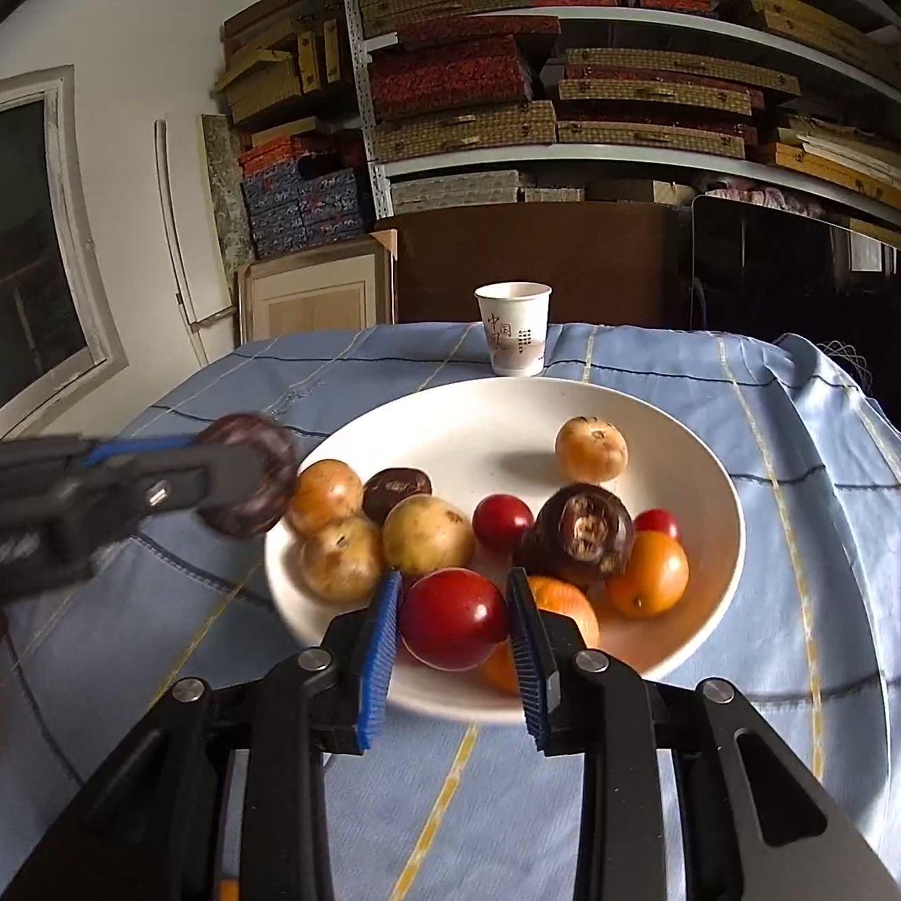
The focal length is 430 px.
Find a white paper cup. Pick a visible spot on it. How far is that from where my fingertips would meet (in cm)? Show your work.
Where the fingertips would meet: pixel (458, 591), depth ≈ 12.9 cm
White paper cup: pixel (511, 308), depth ≈ 36.3 cm
Ahead = object depth − fingertip depth = 36.3 − 12.9 = 23.4 cm
Right of the fingertips ≈ 5.0 cm
Down from the fingertips ≈ -18.5 cm
Straight-line distance = √(ahead² + right² + down²) = √(23.4² + 5.0² + (-18.5)²) = 30.2 cm
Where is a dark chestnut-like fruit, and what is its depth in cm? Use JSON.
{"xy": [253, 518], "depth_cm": 12.7}
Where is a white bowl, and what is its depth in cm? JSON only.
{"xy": [484, 436], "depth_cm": 31.1}
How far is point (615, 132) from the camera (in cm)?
80.6
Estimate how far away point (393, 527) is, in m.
0.194
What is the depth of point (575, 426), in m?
0.251
